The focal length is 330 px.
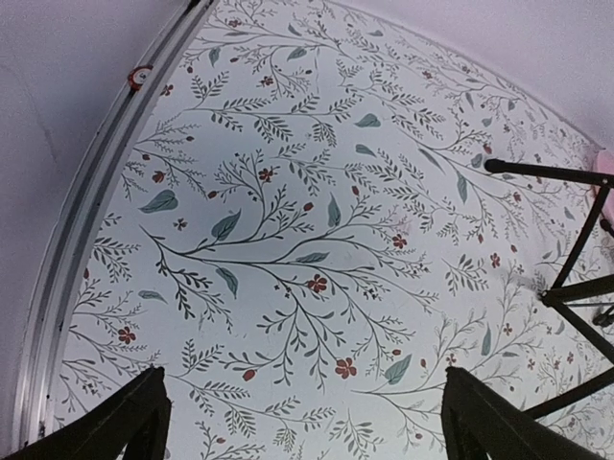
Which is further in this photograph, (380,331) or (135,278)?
(380,331)

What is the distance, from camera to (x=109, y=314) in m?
0.224

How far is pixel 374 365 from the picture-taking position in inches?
10.21

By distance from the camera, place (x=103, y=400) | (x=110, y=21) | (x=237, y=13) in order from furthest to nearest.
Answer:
(x=237, y=13), (x=110, y=21), (x=103, y=400)

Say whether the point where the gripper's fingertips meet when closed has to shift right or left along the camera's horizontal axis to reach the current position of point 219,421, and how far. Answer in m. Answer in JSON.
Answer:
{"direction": "left", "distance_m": 0.066}

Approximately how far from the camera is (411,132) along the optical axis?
348 mm

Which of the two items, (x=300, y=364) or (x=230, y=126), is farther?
(x=230, y=126)

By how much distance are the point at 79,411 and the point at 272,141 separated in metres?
0.299

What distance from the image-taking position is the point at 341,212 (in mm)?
296

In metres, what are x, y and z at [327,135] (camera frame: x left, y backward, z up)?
(-0.024, -0.320, 0.090)

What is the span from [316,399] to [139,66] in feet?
1.381

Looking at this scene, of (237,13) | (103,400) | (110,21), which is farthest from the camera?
(237,13)

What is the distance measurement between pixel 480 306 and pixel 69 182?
17.76 inches

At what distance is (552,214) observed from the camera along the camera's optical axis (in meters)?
0.373

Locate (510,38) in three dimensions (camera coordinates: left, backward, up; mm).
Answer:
(-329, -389, 297)

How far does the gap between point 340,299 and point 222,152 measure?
16.8 cm

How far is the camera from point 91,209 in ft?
0.853

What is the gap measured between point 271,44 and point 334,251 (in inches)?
9.95

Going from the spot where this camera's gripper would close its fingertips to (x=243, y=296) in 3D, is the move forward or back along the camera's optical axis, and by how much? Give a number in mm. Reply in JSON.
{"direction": "forward", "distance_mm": 161}

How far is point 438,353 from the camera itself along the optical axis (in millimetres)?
275

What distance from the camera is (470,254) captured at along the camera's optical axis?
316 mm

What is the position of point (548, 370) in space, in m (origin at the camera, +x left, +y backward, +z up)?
(-0.301, -0.297, -0.178)

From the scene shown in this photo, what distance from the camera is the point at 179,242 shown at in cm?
25.6

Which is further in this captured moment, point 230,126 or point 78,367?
point 230,126

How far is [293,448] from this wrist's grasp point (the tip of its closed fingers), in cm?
18.3

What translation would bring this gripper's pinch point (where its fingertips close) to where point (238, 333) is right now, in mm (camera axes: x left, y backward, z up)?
(52, -151, -33)

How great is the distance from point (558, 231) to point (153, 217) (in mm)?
500
